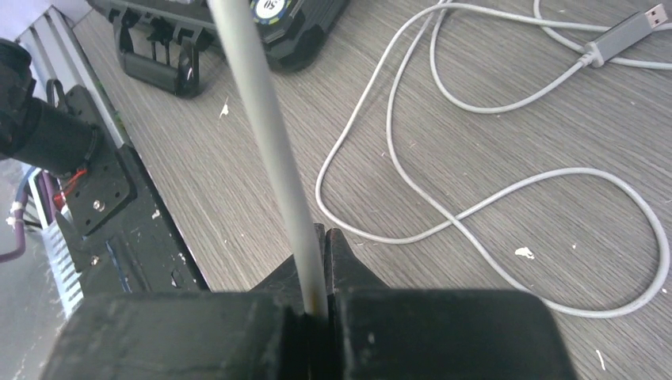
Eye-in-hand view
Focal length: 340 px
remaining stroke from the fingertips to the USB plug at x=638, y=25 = 6 inches
